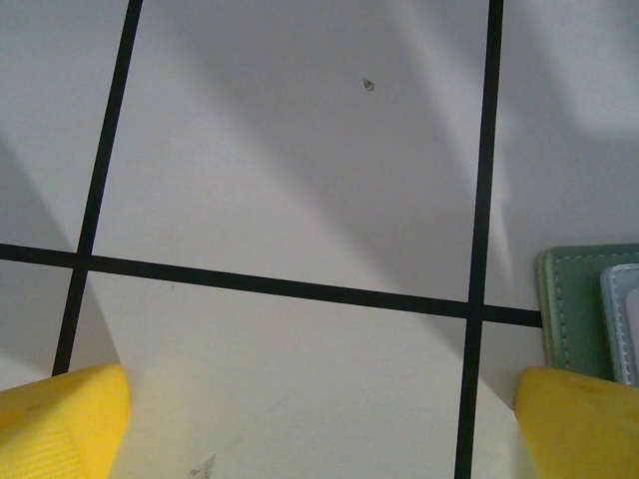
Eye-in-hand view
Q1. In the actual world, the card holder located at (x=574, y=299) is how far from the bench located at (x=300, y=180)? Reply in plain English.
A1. Roughly 74 millimeters in a straight line.

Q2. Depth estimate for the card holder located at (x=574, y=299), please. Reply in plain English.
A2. 96 millimeters.

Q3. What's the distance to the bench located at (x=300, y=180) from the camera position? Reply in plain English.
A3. Close to 102 millimeters.

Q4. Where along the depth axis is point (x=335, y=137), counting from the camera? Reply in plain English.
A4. That's 104 millimeters.

